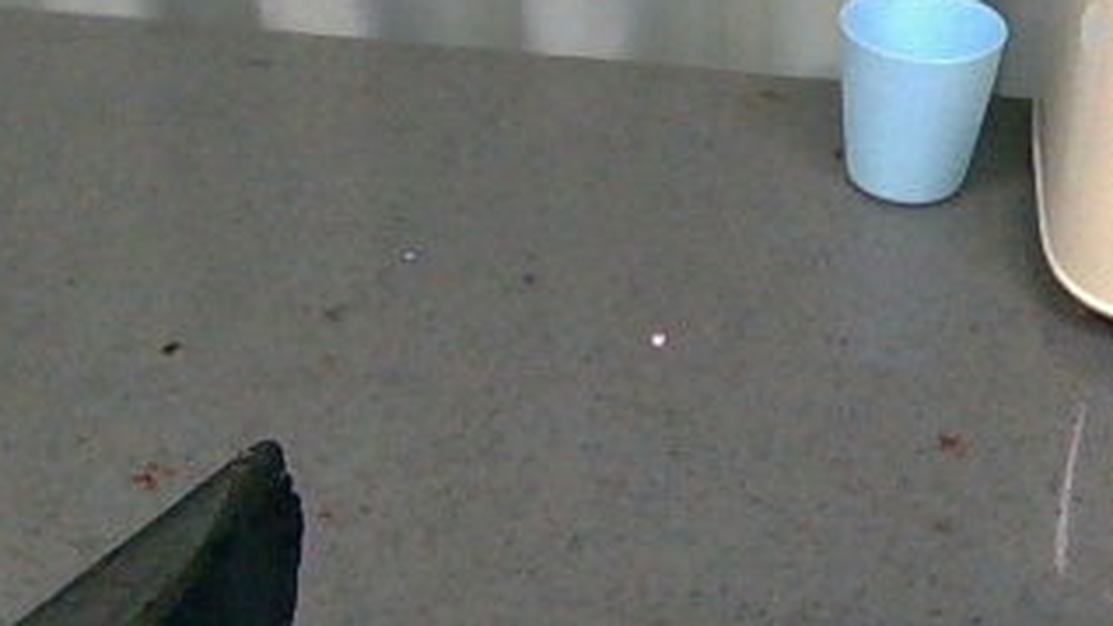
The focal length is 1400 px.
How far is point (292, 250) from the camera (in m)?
0.61
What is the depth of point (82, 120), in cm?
70.0
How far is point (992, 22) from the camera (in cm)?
64.8
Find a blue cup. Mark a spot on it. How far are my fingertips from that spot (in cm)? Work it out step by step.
Where the fingertips would meet: at (866, 496), depth ~ 10.2 cm
Blue cup: at (922, 110), depth ~ 62.5 cm
Forward = object depth - fingertip depth = 62.5 - 10.2 = 52.3 cm
Right of the fingertips ~ 7.0 cm
Down from the fingertips ~ -6.3 cm
Straight-line distance = sqrt(forward**2 + right**2 + down**2) = sqrt(52.3**2 + 7.0**2 + (-6.3)**2) = 53.1 cm
